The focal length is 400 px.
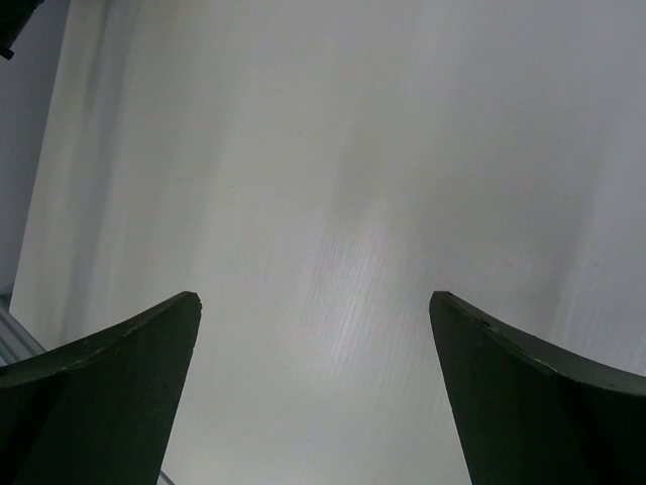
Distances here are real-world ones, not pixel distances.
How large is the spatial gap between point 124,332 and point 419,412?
19.5 cm

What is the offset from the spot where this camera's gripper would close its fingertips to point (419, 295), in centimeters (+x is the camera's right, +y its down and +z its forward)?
(6.4, 1.1, 9.6)

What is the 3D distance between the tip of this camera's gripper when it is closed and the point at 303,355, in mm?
155

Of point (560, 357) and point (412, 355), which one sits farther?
point (412, 355)

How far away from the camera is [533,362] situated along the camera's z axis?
0.271 feet

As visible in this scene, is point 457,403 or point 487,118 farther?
point 487,118

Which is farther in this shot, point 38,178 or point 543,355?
point 38,178

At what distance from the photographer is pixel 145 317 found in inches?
4.42

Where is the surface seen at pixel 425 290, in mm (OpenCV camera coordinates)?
(63, 27, 244)

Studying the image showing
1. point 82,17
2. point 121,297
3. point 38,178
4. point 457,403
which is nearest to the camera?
point 457,403

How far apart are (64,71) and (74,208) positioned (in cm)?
21.6

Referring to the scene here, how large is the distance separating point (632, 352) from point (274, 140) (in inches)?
10.62

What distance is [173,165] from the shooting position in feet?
1.313

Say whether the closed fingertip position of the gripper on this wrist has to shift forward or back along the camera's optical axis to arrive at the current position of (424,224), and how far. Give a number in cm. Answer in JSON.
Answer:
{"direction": "forward", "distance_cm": 9.8}

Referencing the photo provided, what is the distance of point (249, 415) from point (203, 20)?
374mm

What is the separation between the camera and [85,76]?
0.530 meters

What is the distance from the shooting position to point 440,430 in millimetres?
232

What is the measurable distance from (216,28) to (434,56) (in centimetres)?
23.4

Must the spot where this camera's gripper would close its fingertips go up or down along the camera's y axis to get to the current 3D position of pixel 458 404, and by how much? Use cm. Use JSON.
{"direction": "down", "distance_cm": 2.9}

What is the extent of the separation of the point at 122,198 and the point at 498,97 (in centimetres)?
40.0

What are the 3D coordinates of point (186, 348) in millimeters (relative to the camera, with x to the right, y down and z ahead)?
(-47, 35, 136)

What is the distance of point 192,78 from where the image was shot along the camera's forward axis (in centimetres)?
39.4

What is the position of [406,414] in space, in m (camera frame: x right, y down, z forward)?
(0.052, 0.105, 0.244)

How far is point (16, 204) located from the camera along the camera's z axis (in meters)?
0.637

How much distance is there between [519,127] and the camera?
0.723 feet

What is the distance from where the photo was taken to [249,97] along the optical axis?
34.5cm

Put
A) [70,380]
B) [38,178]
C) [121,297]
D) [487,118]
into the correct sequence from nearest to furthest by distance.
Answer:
[70,380] → [487,118] → [121,297] → [38,178]
